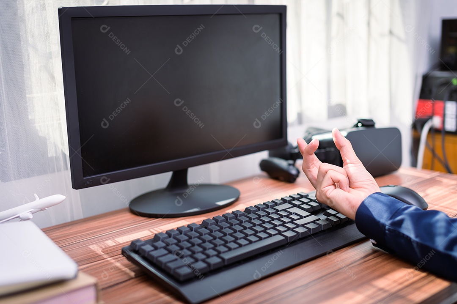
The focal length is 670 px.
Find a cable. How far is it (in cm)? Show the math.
Position in the image: (423, 142)
Opposite edges: (417, 168), (430, 118)
Size in pixels = √((430 - 417)² + (168 - 118)²) = 52 px
Actual size ≈ 16.7 cm
Depth = focal length · actual size / size in pixels = 670 · 16.7 / 52 = 215.2 cm
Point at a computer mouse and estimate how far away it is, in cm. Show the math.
Position in the image: (405, 195)
Opposite edges: (380, 187), (428, 205)
Size in pixels = √((428 - 380)² + (205 - 187)²) = 51 px
Actual size ≈ 9.5 cm
Depth = focal length · actual size / size in pixels = 670 · 9.5 / 51 = 124.8 cm
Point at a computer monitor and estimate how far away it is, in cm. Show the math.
Position in the image: (172, 94)
Opposite edges: (67, 120), (285, 67)
Size in pixels = √((285 - 67)² + (120 - 67)²) = 224 px
Actual size ≈ 42.9 cm
Depth = focal length · actual size / size in pixels = 670 · 42.9 / 224 = 128.3 cm
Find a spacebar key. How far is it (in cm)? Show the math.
Position in the image: (252, 249)
Opposite edges: (222, 259), (285, 238)
Size in pixels = √((285 - 222)² + (259 - 238)²) = 66 px
Actual size ≈ 10.4 cm
Depth = focal length · actual size / size in pixels = 670 · 10.4 / 66 = 105.6 cm
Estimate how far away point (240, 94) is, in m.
1.381
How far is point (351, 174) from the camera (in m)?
1.199
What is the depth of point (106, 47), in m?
1.195
